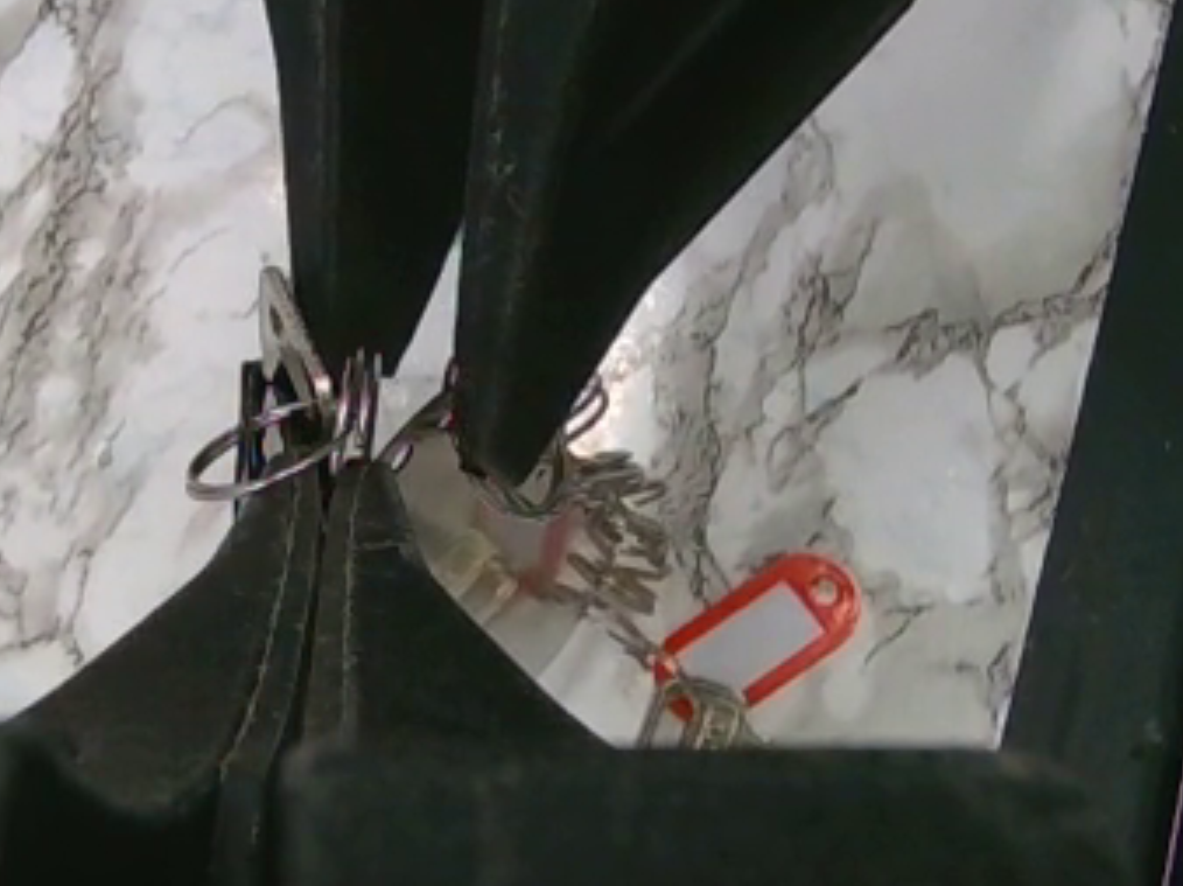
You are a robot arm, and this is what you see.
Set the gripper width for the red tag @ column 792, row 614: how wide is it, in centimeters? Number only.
2.3

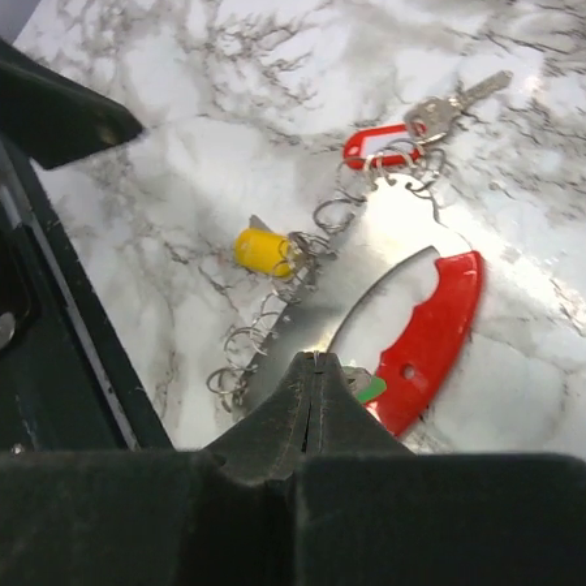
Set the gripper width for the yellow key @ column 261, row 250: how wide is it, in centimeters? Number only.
2.2

